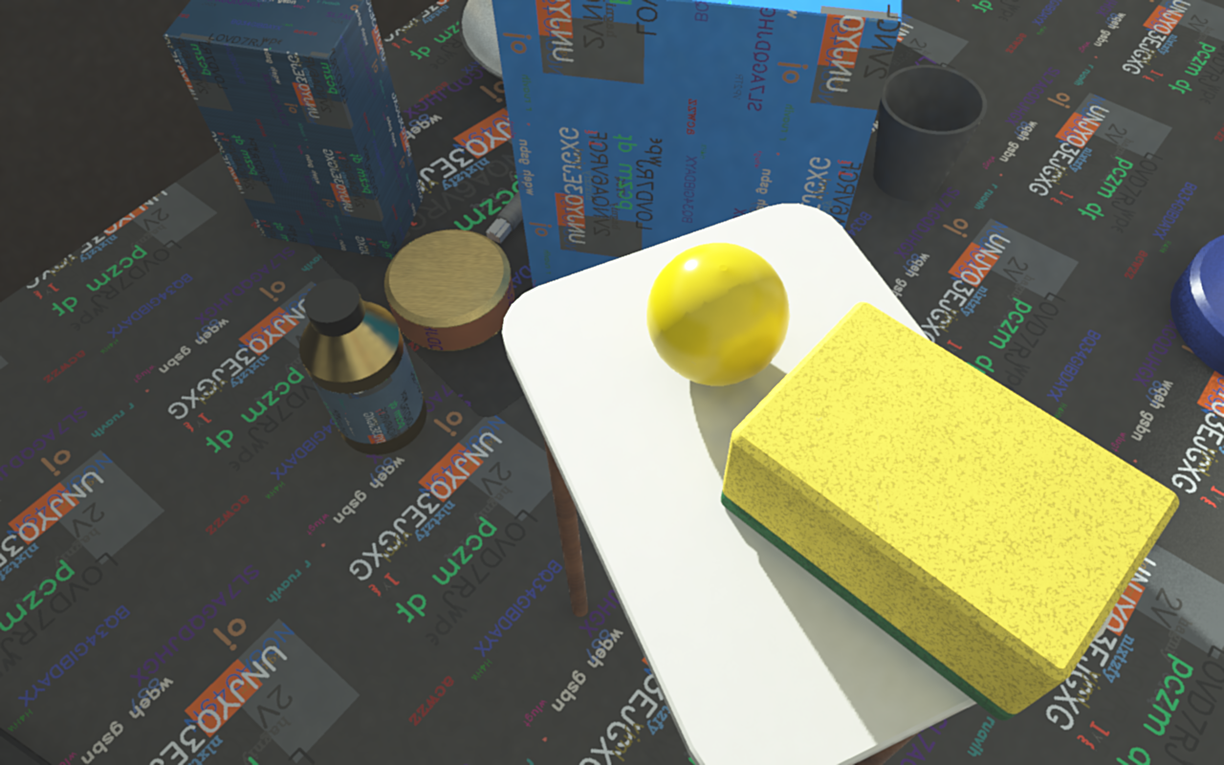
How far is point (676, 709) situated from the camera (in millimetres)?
235

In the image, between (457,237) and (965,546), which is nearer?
(965,546)

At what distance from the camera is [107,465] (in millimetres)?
585

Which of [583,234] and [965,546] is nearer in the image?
[965,546]

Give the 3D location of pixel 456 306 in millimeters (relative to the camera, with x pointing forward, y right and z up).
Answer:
(604, -102, 50)

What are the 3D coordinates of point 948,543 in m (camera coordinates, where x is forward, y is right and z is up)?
(0.216, 0.079, -0.038)

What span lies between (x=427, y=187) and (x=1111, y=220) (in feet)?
1.683

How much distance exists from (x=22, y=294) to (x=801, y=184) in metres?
0.553

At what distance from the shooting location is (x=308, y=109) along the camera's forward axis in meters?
0.564

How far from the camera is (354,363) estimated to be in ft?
1.677

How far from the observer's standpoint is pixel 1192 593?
525 mm

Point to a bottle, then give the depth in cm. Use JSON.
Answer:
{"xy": [360, 369], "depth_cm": 51.4}

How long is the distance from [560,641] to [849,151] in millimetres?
309

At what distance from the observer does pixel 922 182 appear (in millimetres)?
674

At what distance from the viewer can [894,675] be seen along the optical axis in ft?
0.782

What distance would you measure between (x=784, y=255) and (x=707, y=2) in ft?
0.573

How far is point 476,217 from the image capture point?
694 mm

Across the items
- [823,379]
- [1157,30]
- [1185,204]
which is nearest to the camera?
[823,379]

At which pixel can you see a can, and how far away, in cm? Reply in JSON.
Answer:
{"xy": [449, 290], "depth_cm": 61.1}
